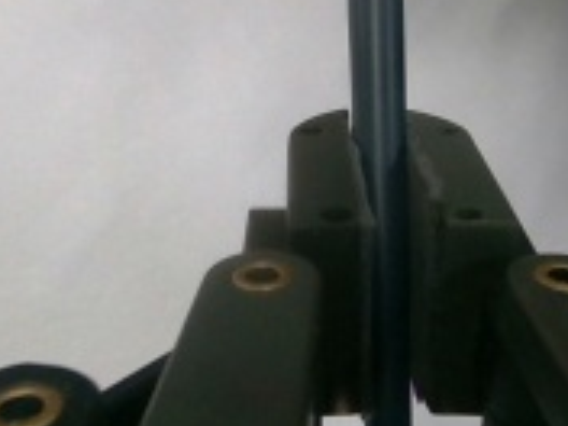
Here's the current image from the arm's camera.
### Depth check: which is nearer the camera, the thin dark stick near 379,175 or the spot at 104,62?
The thin dark stick near 379,175

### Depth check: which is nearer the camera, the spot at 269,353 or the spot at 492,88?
The spot at 269,353

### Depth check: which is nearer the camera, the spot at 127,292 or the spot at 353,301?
The spot at 353,301

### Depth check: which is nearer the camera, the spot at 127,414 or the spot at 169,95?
The spot at 127,414

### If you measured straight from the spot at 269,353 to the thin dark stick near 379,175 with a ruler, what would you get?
Roughly 4.2cm

